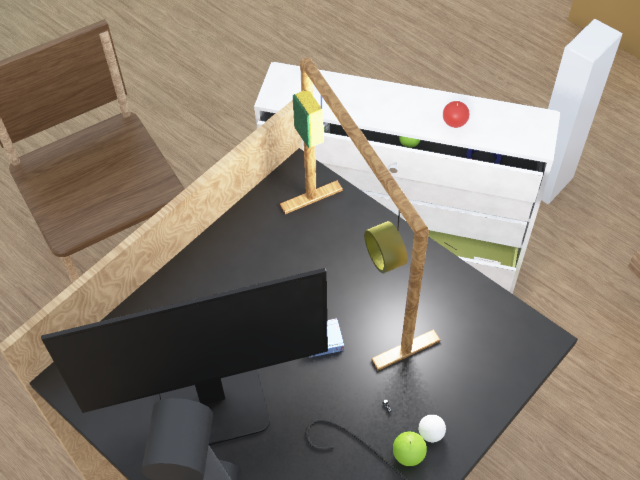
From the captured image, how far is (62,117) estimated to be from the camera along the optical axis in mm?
2898

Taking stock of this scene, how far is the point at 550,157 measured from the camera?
2.566 m

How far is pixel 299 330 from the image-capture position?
72.33 inches

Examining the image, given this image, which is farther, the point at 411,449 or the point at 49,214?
the point at 49,214

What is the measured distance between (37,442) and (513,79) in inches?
88.20

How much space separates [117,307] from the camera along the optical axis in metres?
2.167

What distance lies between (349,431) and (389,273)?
411 millimetres

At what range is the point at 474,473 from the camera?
2.820 metres

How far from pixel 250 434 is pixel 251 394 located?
0.294 ft

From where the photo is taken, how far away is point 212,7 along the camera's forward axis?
3.981 m

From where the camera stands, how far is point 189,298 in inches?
85.74

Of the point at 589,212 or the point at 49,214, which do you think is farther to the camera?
the point at 589,212

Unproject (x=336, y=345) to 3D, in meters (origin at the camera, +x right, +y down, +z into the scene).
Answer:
(0.037, 0.235, 2.073)

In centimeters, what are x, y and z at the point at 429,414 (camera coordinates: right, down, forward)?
(23.6, 37.6, 200.7)

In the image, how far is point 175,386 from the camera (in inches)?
74.40

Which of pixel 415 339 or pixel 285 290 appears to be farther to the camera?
pixel 415 339

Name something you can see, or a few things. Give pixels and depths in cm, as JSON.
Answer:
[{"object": "ball", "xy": [432, 428], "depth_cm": 193.1}]

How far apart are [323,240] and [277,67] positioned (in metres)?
0.738
